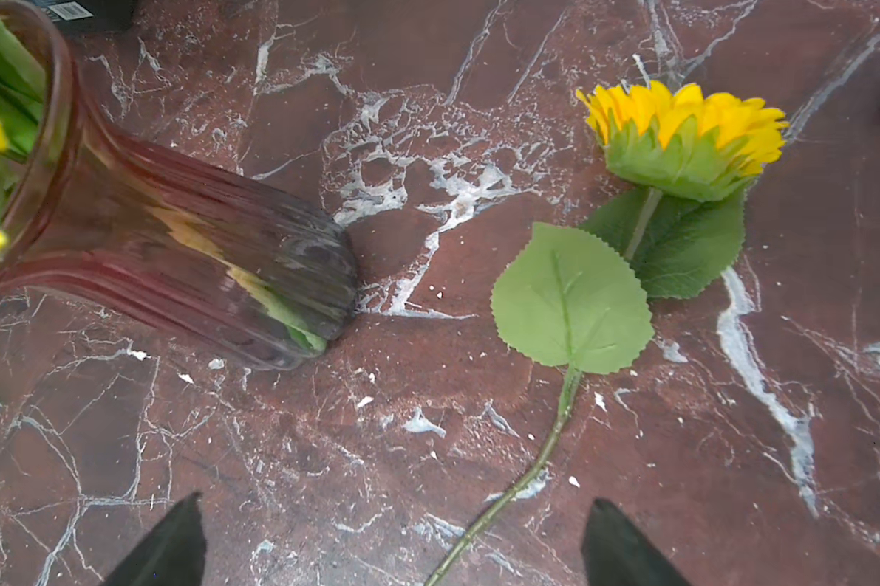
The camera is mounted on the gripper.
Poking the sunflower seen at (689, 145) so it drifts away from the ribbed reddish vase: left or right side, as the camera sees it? left
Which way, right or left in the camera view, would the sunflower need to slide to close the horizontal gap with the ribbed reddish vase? left
